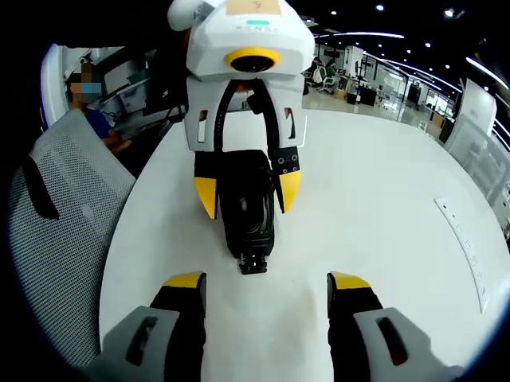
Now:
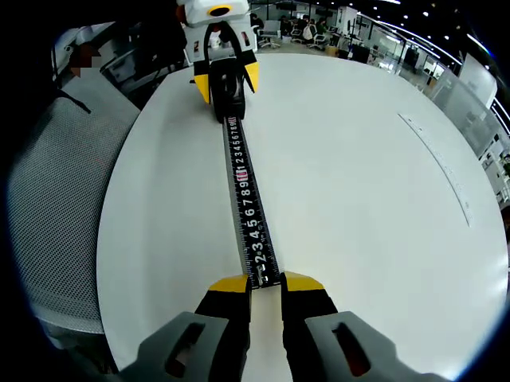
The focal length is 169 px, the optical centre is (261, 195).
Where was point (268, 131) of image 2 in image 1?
[304, 278]
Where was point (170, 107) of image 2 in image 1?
[169, 191]
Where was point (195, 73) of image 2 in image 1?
[196, 173]
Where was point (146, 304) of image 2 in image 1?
out of view
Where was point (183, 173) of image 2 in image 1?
hidden
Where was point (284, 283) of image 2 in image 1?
on the gripper
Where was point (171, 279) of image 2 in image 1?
out of view
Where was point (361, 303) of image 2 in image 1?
out of view
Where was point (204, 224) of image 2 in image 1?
out of view
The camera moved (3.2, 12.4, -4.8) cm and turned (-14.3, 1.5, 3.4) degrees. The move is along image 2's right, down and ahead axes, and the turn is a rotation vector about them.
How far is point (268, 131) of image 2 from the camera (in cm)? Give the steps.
Match in image 1: (304, 278)
Lens distortion: too large to triangulate
Depth by eye ≈ 21.2 cm
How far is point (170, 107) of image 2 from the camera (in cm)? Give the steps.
Match in image 1: (169, 191)
Lens distortion: too large to triangulate
Depth by eye ≈ 27.2 cm
